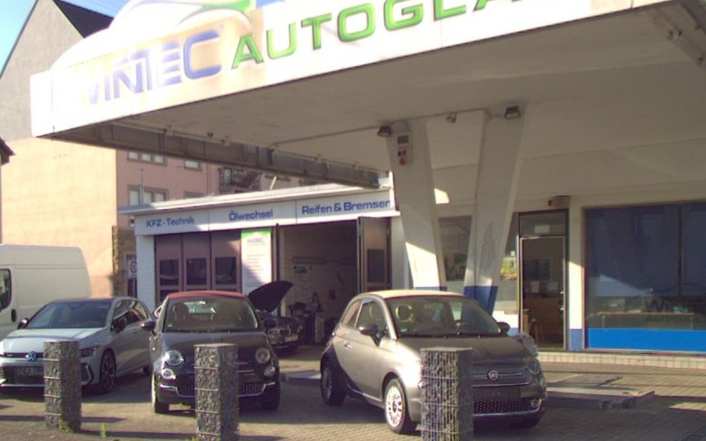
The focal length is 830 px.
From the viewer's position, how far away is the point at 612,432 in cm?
884

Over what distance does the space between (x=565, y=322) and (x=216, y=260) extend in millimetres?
9793

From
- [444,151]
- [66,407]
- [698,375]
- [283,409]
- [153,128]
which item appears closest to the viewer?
[66,407]

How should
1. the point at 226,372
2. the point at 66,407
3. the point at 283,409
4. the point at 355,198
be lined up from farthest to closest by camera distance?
1. the point at 355,198
2. the point at 283,409
3. the point at 66,407
4. the point at 226,372

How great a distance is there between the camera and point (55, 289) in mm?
15196

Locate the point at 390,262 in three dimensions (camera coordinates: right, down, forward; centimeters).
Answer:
(85, 100, 2034)

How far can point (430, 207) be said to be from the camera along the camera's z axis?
41.5 feet

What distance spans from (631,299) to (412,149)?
6.49 m

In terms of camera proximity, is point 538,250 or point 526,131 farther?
point 538,250

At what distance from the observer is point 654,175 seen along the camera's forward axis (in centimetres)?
1613

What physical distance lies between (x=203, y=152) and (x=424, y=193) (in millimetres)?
3639

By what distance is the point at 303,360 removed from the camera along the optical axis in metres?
19.3

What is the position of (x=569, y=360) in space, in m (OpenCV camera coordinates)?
(4.11, 2.67, 16.69)

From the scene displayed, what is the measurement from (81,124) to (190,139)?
2.62 meters

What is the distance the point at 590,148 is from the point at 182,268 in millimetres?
12266

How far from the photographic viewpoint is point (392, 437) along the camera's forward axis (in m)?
8.67

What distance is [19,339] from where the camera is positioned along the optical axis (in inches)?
463

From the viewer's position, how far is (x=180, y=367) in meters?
9.68

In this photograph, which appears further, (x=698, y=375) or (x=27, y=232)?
(x=27, y=232)

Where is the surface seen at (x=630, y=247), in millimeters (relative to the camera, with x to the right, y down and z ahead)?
(5243, 548, 16980)

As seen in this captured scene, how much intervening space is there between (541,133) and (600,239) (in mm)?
3810

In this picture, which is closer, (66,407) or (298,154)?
(66,407)

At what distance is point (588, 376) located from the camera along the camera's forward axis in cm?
1447
